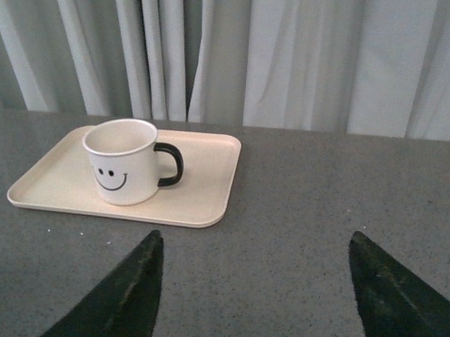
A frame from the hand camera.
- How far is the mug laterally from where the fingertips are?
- left by 0.145 meters
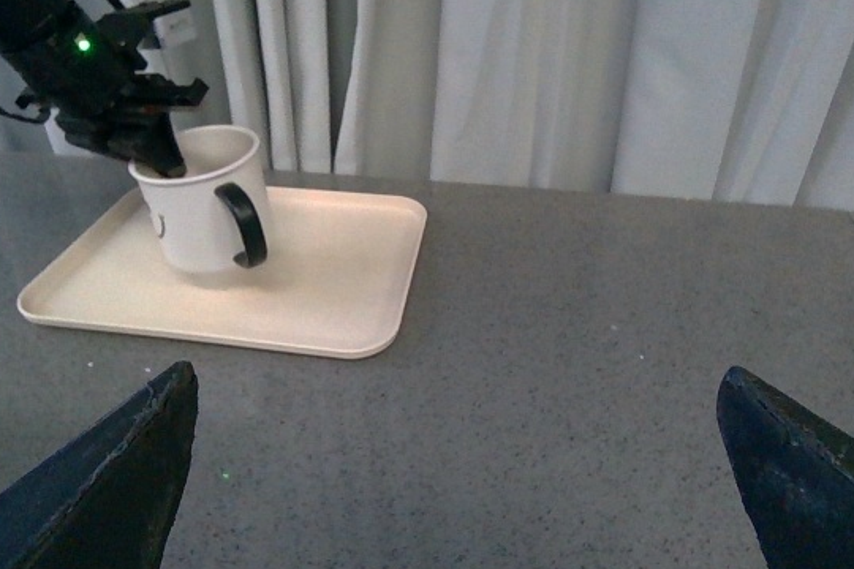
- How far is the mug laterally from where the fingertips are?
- left by 0.154 meters
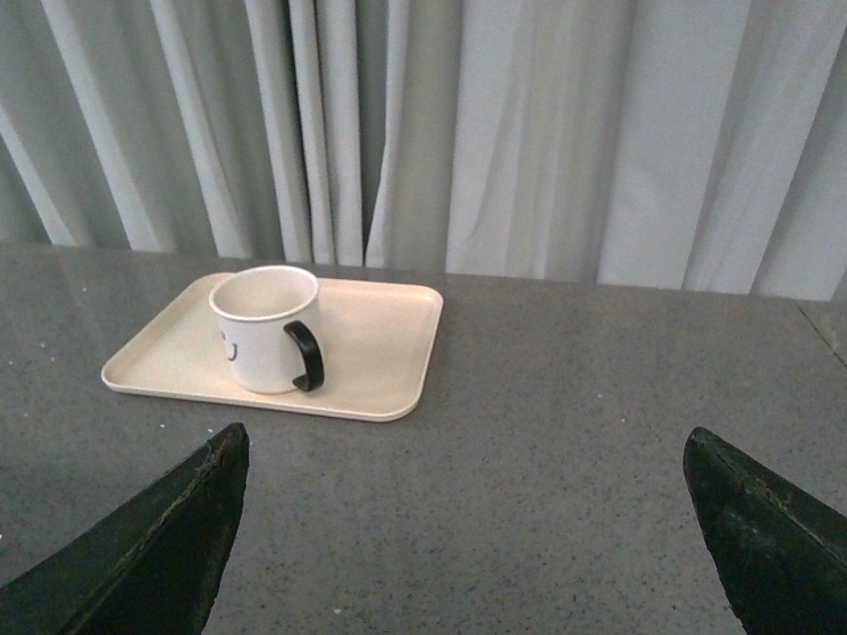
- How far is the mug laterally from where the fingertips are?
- left by 0.161 meters
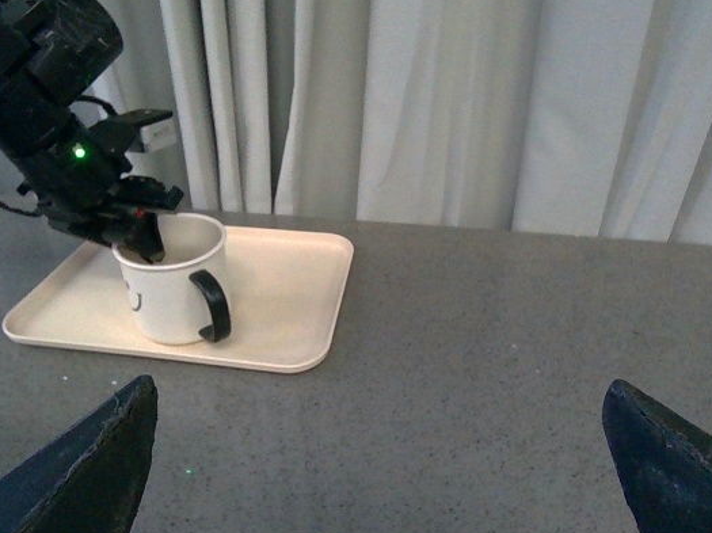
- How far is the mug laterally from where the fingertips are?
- left by 0.139 meters
